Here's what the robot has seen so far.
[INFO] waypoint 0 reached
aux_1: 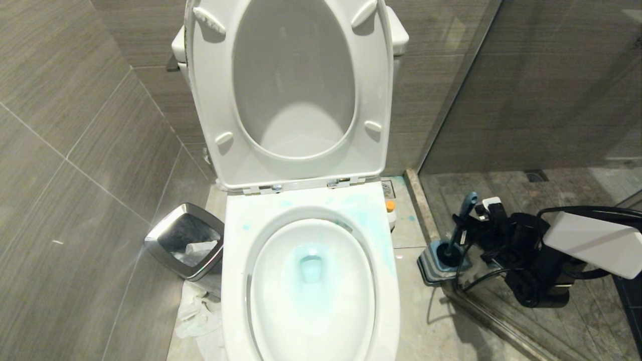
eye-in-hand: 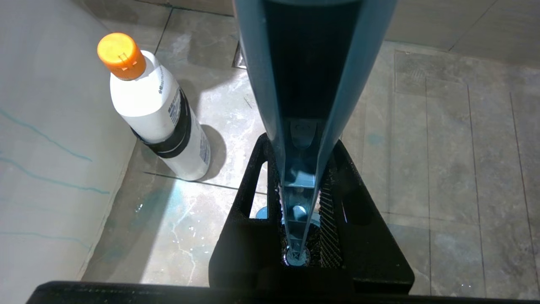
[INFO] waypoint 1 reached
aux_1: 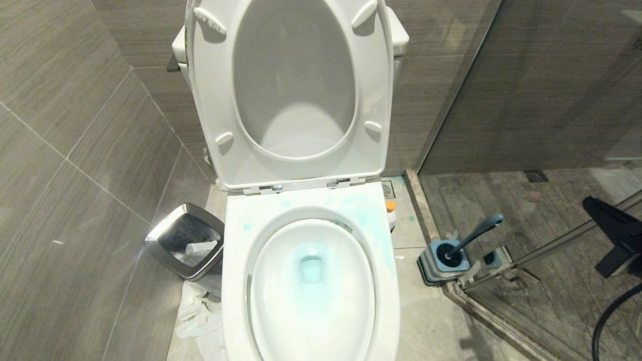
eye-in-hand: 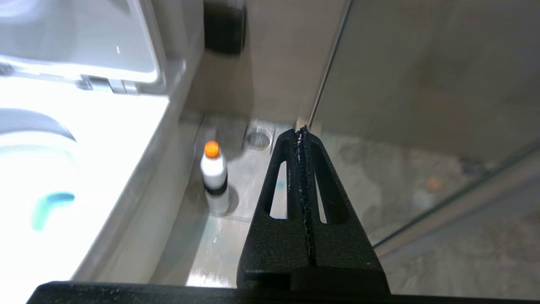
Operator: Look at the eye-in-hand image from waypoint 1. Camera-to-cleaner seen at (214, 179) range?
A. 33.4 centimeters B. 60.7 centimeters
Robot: B.
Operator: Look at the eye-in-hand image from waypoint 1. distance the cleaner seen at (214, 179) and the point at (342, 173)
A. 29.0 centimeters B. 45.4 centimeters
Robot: B.
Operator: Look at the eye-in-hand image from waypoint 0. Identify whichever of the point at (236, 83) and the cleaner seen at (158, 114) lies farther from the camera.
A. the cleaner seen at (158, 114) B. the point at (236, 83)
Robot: B.
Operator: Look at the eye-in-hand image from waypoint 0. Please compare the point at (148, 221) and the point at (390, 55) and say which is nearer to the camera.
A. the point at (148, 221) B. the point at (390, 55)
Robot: A.
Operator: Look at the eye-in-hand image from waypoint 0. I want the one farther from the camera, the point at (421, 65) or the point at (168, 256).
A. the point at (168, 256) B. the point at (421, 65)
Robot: B.
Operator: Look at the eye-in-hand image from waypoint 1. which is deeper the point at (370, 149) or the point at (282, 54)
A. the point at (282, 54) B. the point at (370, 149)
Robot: B.
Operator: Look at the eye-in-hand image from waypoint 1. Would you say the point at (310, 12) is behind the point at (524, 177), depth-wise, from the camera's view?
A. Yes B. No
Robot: A.
